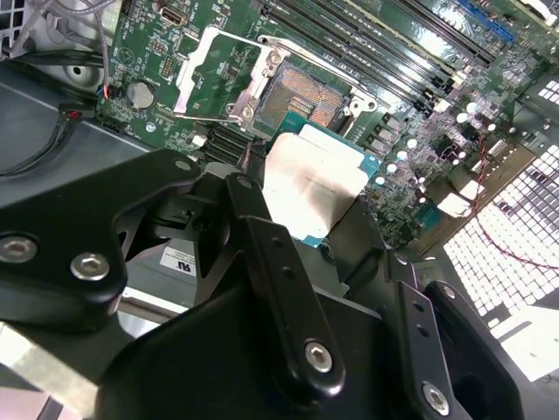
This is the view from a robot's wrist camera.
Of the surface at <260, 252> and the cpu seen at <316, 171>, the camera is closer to the surface at <260, 252>.
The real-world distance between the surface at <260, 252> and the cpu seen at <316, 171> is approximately 2.8 inches.
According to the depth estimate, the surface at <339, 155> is 5.7 inches from the camera.
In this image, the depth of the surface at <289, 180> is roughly 5.7 inches.
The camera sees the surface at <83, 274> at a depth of 2.4 inches.
